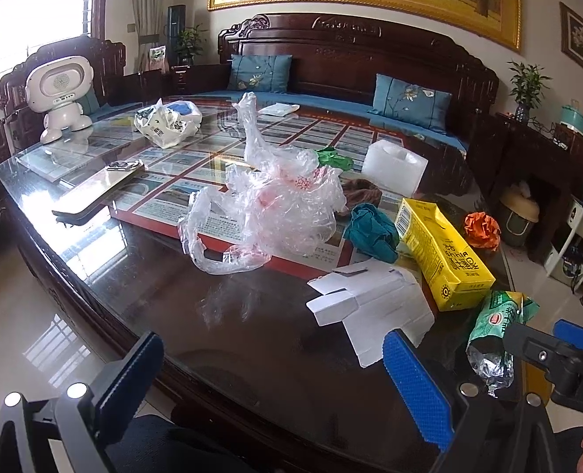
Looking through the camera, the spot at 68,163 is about 42.1 cm away.
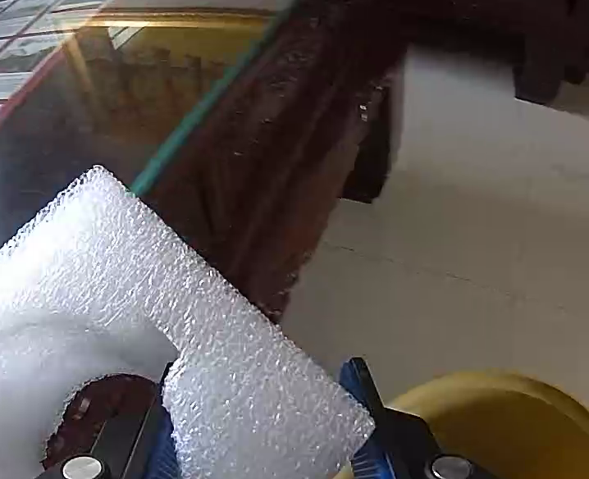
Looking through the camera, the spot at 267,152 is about 42.7 cm away.
